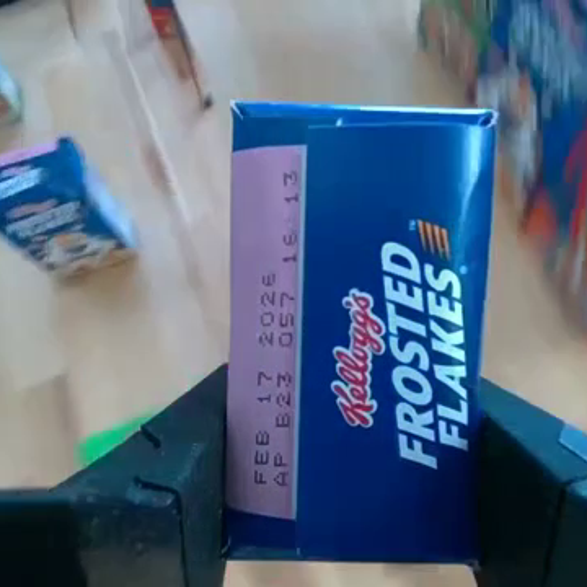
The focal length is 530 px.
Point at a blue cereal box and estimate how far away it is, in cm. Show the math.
Pixel: (364, 180)
Edge pixels: (231, 329), (479, 337)
Size in the image = √((479 - 231)² + (337 - 329)²) = 248 px
Actual size ≈ 3.7 cm
Distance from the camera = focal length × actual size / size in the image = 530 × 3.7 / 248 = 7.9 cm
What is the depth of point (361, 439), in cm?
7.8
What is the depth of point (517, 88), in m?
0.244
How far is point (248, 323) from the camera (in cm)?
8.1
